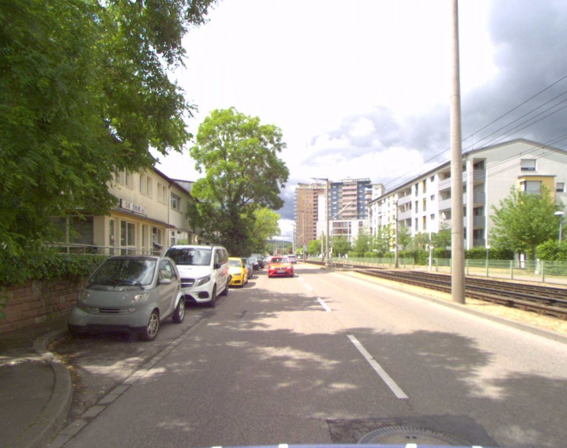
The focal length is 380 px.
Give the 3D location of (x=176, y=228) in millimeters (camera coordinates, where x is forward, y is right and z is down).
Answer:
(30386, -8536, 460)

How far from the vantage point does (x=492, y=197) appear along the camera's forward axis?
44932 millimetres

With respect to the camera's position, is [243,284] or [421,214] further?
[421,214]

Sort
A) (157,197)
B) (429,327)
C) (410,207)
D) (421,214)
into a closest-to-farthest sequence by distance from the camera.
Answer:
(429,327)
(157,197)
(421,214)
(410,207)

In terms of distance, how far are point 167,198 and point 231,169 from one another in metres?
5.24

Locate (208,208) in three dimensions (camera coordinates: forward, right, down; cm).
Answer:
(3341, -655, -124)

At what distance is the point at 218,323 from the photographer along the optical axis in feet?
30.3

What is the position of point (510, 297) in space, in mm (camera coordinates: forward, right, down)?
(13848, 8401, 2744)

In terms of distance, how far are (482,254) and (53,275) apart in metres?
42.5

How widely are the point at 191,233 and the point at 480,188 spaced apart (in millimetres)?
35413

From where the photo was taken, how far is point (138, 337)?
635cm

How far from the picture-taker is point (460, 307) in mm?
10624

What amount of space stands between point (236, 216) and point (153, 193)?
33.3 feet

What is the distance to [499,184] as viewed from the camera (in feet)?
148

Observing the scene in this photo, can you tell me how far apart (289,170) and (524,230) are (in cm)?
1934

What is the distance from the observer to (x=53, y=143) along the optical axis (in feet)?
10.1

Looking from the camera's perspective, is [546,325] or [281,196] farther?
[281,196]

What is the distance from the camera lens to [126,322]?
6483 mm

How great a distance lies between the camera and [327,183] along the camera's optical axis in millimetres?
41098

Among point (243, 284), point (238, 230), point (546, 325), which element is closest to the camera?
point (546, 325)

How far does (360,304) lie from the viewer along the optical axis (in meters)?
12.2

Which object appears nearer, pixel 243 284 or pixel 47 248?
pixel 47 248

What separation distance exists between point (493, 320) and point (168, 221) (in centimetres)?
2314
